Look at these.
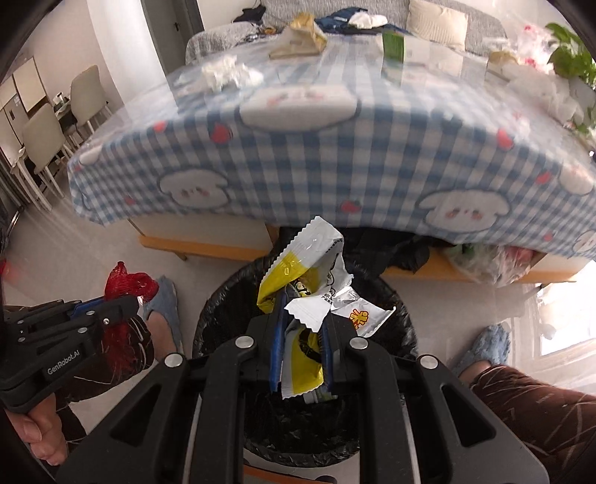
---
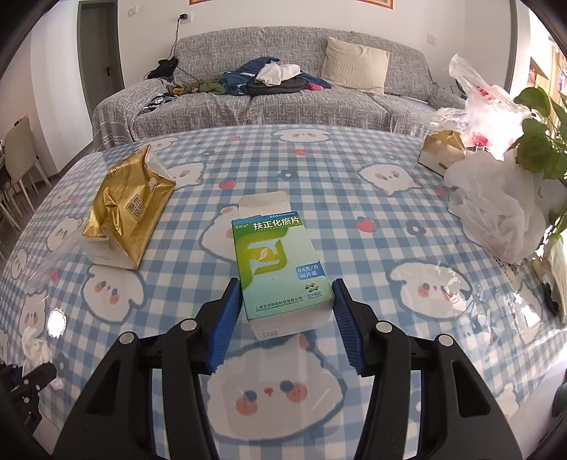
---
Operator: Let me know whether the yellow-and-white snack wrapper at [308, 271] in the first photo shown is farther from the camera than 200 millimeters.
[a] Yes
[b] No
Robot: [b]
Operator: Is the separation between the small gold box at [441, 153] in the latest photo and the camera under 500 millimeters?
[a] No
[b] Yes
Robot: [b]
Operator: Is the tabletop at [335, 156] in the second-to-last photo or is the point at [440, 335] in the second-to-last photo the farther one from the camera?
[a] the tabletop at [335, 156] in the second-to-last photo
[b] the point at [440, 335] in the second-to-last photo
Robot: [b]
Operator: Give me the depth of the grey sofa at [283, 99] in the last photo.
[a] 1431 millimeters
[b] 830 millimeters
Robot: [b]
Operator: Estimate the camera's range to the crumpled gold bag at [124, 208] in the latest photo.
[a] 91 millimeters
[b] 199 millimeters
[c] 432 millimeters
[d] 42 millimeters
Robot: [b]
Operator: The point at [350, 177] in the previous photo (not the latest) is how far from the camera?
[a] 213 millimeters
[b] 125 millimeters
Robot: [a]
